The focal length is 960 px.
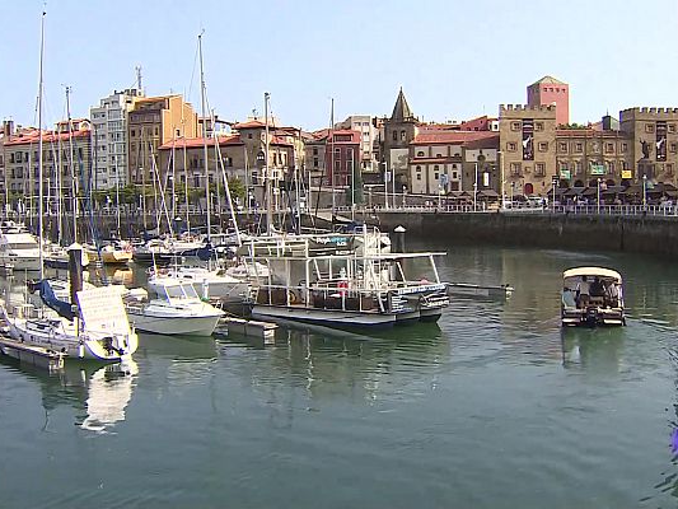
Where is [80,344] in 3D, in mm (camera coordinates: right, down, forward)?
(-8384, 2912, 31296)

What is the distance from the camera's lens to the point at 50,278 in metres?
64.4

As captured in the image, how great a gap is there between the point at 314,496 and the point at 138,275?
5048 centimetres

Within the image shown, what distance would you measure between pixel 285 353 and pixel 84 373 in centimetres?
706

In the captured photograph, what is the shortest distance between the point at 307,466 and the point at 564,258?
185ft

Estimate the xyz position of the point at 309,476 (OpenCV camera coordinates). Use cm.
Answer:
(-61, 465, 2019)

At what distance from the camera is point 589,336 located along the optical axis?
3574 centimetres

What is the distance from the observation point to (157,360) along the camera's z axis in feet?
108

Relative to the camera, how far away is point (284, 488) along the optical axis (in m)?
19.6

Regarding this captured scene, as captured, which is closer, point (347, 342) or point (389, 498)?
point (389, 498)

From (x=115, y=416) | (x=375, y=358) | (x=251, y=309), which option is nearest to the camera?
(x=115, y=416)

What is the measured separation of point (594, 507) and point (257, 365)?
1556 cm

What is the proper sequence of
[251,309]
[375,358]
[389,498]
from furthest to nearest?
[251,309] > [375,358] > [389,498]

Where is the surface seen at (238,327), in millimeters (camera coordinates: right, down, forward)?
(-3934, 2863, 37742)

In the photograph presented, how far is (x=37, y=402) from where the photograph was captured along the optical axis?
2715 centimetres

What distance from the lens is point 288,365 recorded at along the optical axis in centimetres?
3178

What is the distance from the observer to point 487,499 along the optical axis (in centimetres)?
1868

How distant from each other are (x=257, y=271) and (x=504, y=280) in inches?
806

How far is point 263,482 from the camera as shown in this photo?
19.9m

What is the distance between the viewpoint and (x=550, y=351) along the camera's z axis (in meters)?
33.3

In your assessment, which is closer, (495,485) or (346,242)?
(495,485)

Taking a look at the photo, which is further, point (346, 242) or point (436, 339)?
point (346, 242)

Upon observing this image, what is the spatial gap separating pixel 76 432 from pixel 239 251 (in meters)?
21.5
